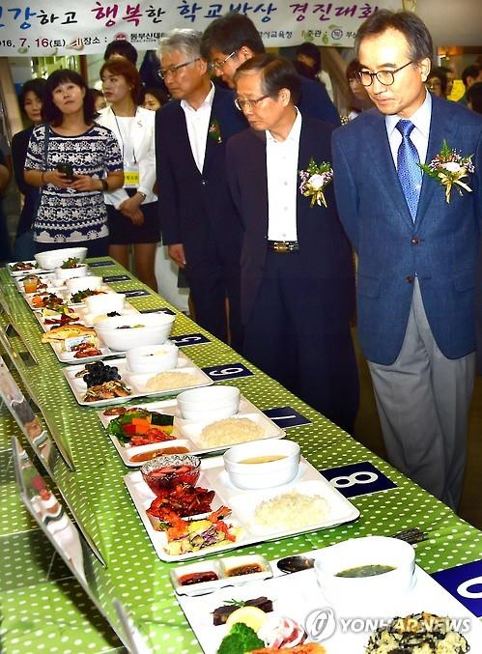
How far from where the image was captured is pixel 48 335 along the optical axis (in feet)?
8.70

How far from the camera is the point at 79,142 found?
15.1ft

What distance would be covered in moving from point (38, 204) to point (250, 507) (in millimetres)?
3712

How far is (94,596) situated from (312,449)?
2.45 ft

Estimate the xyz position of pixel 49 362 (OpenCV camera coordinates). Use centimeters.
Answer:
(-51, 9, 247)

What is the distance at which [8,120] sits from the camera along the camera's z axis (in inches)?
249

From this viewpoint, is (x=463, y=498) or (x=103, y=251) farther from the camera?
(x=103, y=251)

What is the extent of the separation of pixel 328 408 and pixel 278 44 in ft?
11.2

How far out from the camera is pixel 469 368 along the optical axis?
269cm

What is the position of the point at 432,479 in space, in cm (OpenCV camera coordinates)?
(57, 45, 276)

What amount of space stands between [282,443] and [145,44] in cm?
489

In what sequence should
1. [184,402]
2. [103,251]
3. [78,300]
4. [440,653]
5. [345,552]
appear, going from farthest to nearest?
[103,251] → [78,300] → [184,402] → [345,552] → [440,653]

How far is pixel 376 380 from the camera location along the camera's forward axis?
277 cm

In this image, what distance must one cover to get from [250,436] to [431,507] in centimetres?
41

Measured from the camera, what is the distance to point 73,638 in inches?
46.5

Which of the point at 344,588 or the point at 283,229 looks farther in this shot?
the point at 283,229

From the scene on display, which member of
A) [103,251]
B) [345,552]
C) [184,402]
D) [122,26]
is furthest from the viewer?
[122,26]

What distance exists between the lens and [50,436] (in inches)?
73.8

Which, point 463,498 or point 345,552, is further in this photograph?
point 463,498

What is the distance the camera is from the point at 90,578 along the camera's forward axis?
1.11 meters

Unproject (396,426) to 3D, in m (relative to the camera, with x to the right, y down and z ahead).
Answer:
(0.46, 0.29, 2.76)

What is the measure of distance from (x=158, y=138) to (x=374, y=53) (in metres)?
2.20

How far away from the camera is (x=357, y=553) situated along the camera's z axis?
4.00ft
